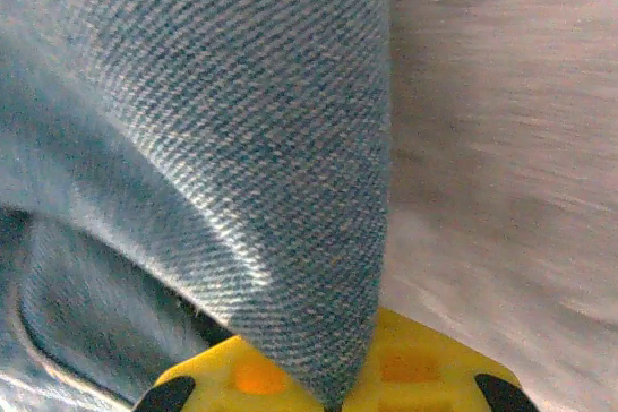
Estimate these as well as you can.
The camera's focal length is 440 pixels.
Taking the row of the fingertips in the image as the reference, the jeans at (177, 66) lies above it.
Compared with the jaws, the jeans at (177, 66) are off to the left.
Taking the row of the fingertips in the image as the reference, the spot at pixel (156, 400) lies below it.
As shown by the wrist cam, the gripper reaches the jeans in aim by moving up.
